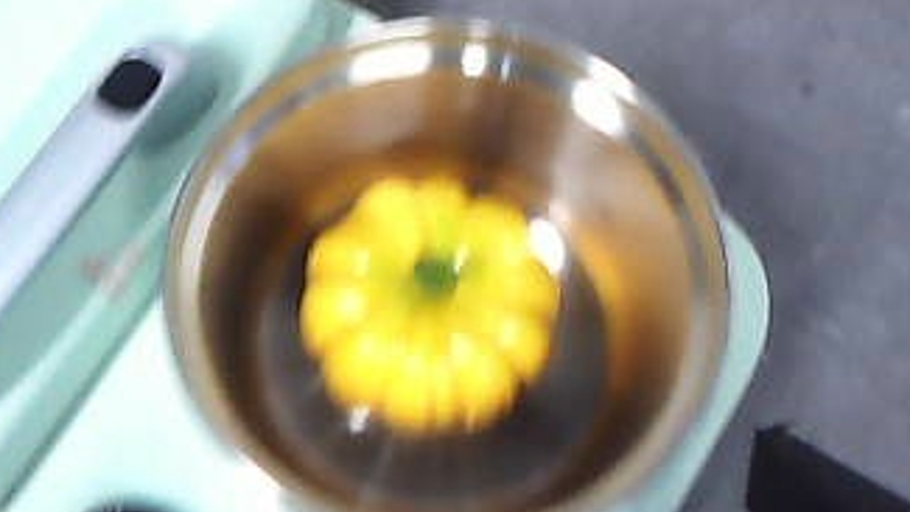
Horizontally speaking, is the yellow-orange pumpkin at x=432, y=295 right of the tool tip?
Yep.
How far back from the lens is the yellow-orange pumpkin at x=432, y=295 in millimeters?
373 mm.
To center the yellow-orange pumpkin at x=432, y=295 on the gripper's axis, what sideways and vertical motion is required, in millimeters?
Right: 38 mm; down: 96 mm.
